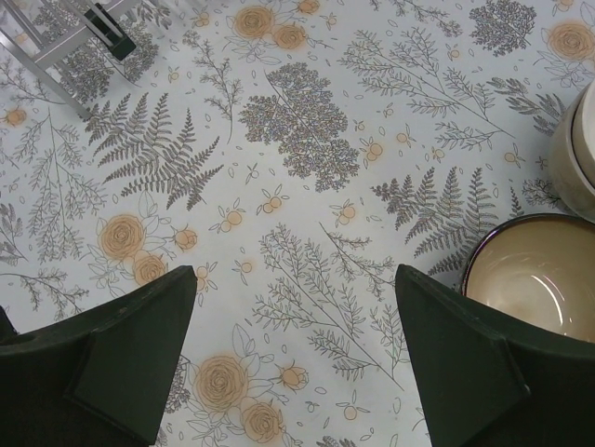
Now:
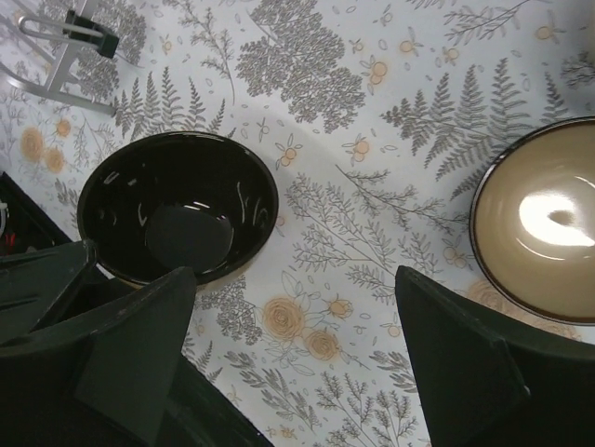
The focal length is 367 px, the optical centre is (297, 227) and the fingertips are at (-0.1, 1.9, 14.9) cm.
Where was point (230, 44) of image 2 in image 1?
[239, 92]
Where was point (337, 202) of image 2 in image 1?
[313, 259]
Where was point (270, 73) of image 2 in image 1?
[272, 126]
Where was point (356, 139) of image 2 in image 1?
[344, 203]
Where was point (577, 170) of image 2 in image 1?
[535, 268]
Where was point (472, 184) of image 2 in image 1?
[446, 267]
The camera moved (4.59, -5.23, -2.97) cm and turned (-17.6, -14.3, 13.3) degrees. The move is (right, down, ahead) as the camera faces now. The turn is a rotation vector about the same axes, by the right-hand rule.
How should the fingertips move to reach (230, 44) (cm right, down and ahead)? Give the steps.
Match in image 1: (239, 92)
Lens distortion: small
Corrected for the turn = (239, 92) rotated by (17.6, 14.3, -13.3) degrees = (280, -42)
Disparity in y = -42 − 44 = -86 px
Pixels from centre = -42 − 227 = -269 px
Depth = (focal length × move down − pixels from centre × move ahead) ÷ disparity = (367 × (-5.23) − (-269) × (-2.97)) ÷ (-86) = (-1919.41 − 798.93) ÷ (-86) = -2718.34 ÷ (-86) = 31.6 cm
Right of the camera ≈ -5.9 cm
Down from the camera ≈ -15.9 cm
Offset = (right, down, depth) − fingertips = (-5.9, -15.9, 31.6) − (-0.1, 1.9, 14.9) = (-5.8, -17.8, 16.7) cm
If I closed now, would that point be between the fingertips? no
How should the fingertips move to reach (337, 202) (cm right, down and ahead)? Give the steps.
Match in image 1: (313, 259)
Lens distortion: small
Corrected for the turn = (313, 259) rotated by (17.6, 14.3, -13.3) degrees = (403, 128)
Disparity in y = 128 − 202 = -74 px
Pixels from centre = 128 − 227 = -99 px
Depth = (focal length × move down − pixels from centre × move ahead) ÷ disparity = (367 × (-5.23) − (-99) × (-2.97)) ÷ (-74) = (-1919.41 − 294.03) ÷ (-74) = -2213.44 ÷ (-74) = 29.9 cm
Right of the camera = (x − centre x) × depth ÷ focal length = (337 − 297) × 29.9 ÷ 367 = 3.3 cm
Down from the camera = (y − centre y) × depth ÷ focal length = (202 − 227) × 29.9 ÷ 367 = -2.0 cm
Offset = (right, down, depth) − fingertips = (3.3, -2.0, 29.9) − (-0.1, 1.9, 14.9) = (3.4, -3.9, 15.0) cm
If I closed now, would that point be between the fingertips? no
